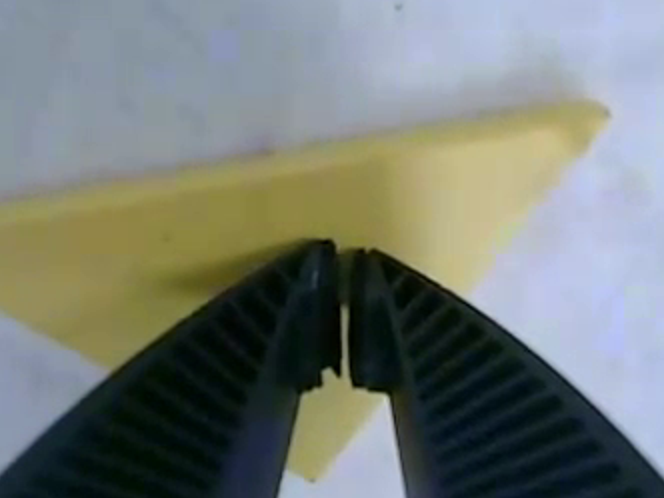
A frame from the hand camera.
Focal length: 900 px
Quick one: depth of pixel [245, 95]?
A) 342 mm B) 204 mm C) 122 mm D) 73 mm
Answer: C
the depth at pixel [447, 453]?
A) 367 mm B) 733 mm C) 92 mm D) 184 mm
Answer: C
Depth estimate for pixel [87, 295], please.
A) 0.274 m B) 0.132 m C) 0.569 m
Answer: B
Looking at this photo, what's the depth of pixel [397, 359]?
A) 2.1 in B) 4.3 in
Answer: B
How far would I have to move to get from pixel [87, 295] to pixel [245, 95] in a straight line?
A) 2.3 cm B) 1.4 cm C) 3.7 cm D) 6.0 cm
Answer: C
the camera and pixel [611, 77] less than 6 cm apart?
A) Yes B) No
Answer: B
